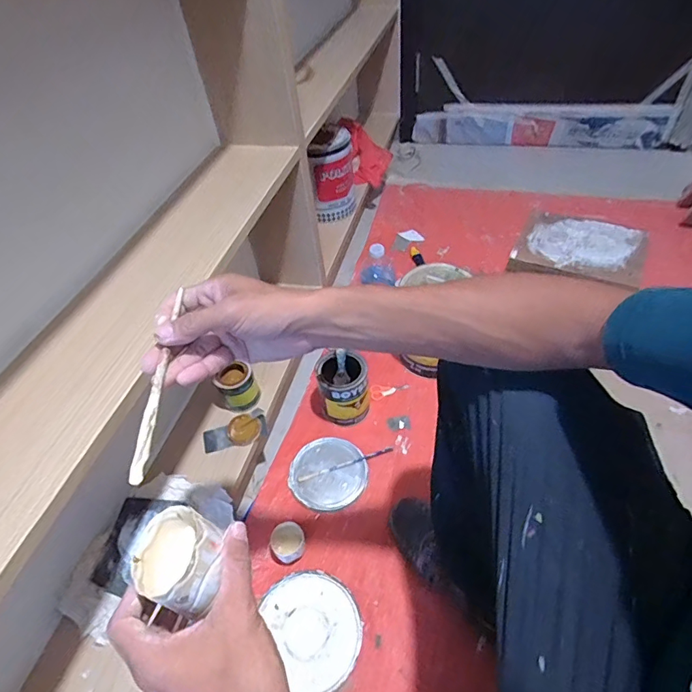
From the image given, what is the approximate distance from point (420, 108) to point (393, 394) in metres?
1.262

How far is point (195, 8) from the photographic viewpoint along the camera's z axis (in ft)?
2.396

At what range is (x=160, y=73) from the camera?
0.776 metres

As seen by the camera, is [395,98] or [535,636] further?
[395,98]

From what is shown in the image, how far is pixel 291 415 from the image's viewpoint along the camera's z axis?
979 mm

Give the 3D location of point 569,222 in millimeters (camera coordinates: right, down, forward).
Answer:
(499, -275, 1005)

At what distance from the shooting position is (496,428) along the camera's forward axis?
1.324 ft

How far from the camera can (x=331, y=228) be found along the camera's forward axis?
4.117 ft

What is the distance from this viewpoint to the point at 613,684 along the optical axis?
34.2cm

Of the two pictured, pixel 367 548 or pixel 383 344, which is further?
pixel 367 548

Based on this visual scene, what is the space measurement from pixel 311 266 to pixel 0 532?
0.781 metres

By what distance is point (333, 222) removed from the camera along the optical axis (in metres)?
1.268

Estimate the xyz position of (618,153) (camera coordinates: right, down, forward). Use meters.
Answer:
(1.102, -0.777, 1.820)

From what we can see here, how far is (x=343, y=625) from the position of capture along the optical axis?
705mm

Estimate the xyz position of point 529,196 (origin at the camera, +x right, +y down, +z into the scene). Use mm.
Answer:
(604, -492, 1484)

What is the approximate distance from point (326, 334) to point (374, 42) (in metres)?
1.506

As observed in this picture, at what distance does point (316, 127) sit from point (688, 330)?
96.3 cm

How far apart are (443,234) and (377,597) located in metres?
1.035

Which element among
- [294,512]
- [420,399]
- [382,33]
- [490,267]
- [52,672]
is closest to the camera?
[52,672]

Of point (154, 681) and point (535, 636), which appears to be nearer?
point (154, 681)

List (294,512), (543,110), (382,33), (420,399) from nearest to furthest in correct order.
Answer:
(294,512) → (420,399) → (382,33) → (543,110)

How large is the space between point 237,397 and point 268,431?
3.35 inches

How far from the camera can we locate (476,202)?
4.788 ft
